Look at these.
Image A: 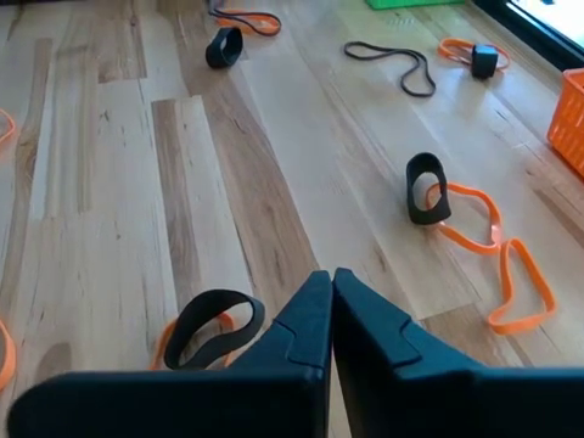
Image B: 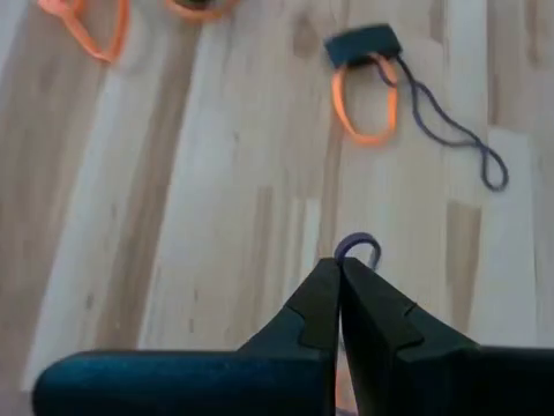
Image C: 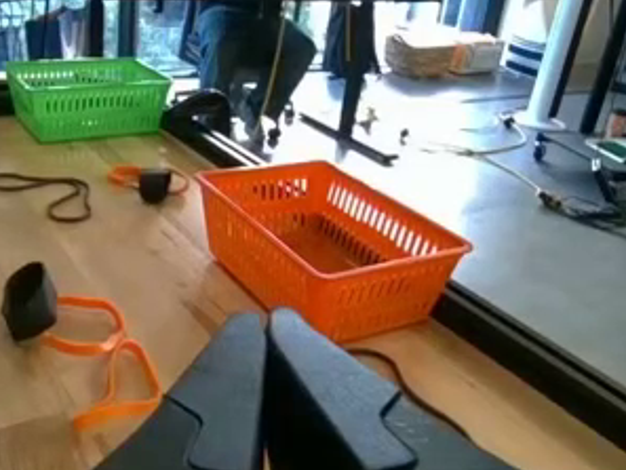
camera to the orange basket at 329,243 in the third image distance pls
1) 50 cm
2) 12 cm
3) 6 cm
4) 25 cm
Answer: 1
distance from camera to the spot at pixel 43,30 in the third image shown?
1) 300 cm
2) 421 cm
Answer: 1
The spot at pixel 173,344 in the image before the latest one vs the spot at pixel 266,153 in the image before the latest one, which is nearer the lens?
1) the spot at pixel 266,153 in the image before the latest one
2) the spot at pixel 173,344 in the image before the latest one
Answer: 2
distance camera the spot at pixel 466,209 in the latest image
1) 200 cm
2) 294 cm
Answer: 2
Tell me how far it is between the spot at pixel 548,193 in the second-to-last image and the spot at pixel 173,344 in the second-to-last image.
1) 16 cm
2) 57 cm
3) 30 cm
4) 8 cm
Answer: 3
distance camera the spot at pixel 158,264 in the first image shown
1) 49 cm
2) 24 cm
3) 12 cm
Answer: 2
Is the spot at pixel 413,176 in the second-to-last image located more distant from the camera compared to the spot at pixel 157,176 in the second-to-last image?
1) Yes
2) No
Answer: 1
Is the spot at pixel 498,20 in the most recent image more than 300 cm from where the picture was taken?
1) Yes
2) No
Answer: 1
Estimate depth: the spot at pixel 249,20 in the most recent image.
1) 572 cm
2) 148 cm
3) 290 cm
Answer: 3
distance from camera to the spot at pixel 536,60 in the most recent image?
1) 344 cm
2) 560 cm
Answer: 2
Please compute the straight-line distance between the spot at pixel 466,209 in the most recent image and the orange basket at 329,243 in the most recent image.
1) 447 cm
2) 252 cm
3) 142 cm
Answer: 2
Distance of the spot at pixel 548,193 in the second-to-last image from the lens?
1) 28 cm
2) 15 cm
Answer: 1
